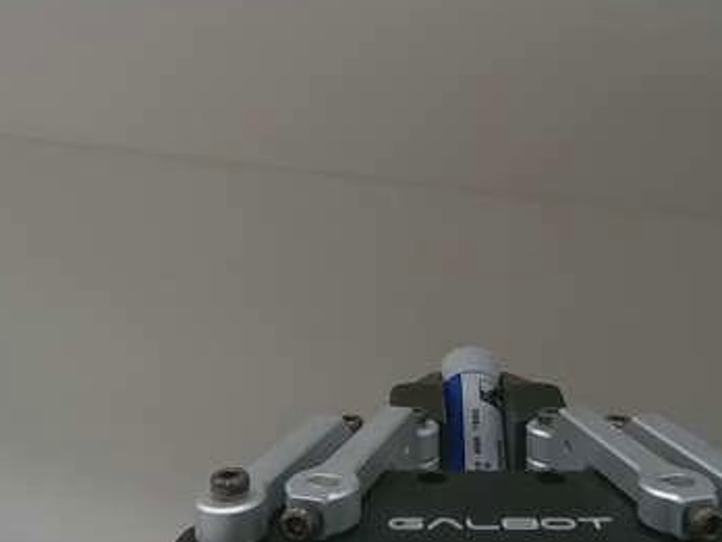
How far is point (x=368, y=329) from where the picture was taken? 16.0in
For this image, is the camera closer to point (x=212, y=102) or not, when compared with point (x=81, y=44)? no
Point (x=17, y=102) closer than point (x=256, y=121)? no
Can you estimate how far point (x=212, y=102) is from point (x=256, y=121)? 0.9in
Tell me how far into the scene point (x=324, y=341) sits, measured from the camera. 16.3in
